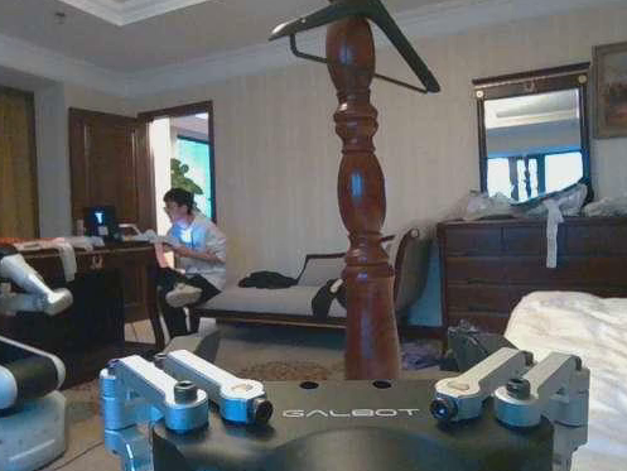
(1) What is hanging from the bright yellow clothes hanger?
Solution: The clothes hanger is black rather than yellow, and nothing is hanging from it.
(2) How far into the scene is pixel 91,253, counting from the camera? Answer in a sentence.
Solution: The depth is 2.99 meters.
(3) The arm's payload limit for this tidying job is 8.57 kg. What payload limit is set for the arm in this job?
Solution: The arm's payload limit is 8.57 kg.
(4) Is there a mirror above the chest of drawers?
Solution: Yes, there is.
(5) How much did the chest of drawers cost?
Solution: I can't tell from the photo what the chest of drawers cost.
